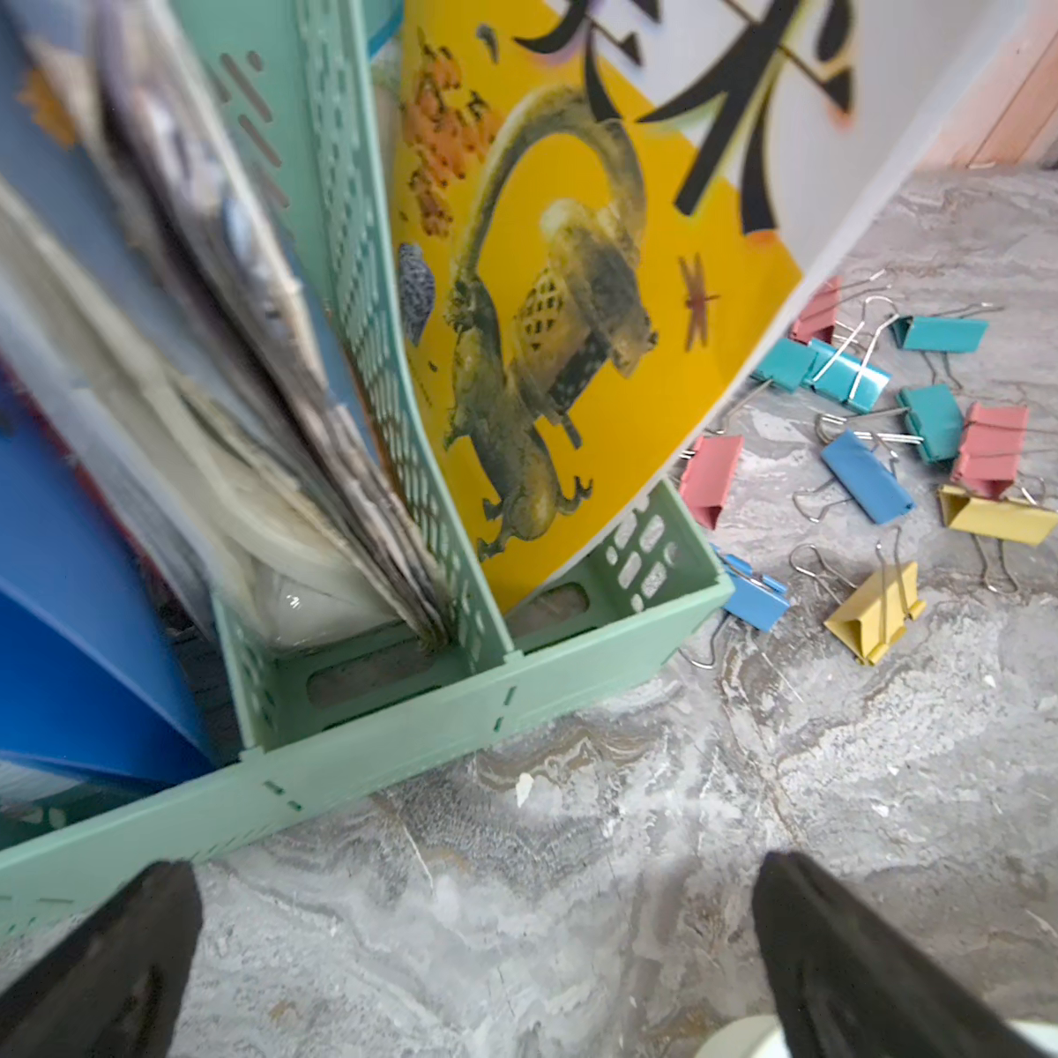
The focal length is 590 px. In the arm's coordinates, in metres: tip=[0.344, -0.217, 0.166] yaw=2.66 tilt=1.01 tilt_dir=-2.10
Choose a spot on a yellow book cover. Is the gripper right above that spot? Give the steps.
Yellow book cover: pixel (646, 160)
Going straight down, the gripper lands at: (446, 904)
Gap right in the image ≈ 0.045 m
Gap up in the image ≈ 0.158 m
Image right, in the arm's axes = (cos(yaw), sin(yaw)) = (cos(2.66), sin(2.66)) = (-0.886, 0.463)
Image up, in the arm's axes = (-sin(yaw), cos(yaw)) = (-0.463, -0.886)
Move = gap right × image right + gap up × image up = 0.045 × (-0.886, 0.463) + 0.158 × (-0.463, -0.886) = (-0.113, -0.119) m
New position = tip + move = (0.344, -0.217) + (-0.113, -0.119) = (0.231, -0.336) m
Length of the move = √((-0.113)² + (-0.119)²) = 0.164 m
Lined up (within 0.02 m)? 0.164 ≥ 0.02, so no
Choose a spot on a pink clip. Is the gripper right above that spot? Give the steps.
Pink clip: pixel (994, 435)
Going straight down, the gripper lands at: (446, 904)
Gap right in the image ≈ 0.294 m
Gap up in the image ≈ 0.208 m
Image right, in the arm's axes = (cos(yaw), sin(yaw)) = (cos(2.66), sin(2.66)) = (-0.886, 0.463)
Image up, in the arm's axes = (-sin(yaw), cos(yaw)) = (-0.463, -0.886)
Move = gap right × image right + gap up × image up = 0.294 × (-0.886, 0.463) + 0.208 × (-0.463, -0.886) = (-0.357, -0.048) m
New position = tip + move = (0.344, -0.217) + (-0.357, -0.048) = (-0.013, -0.265) m
Length of the move = √((-0.357)² + (-0.048)²) = 0.360 m
Lined up (within 0.02 m)? 0.360 ≥ 0.02, so no
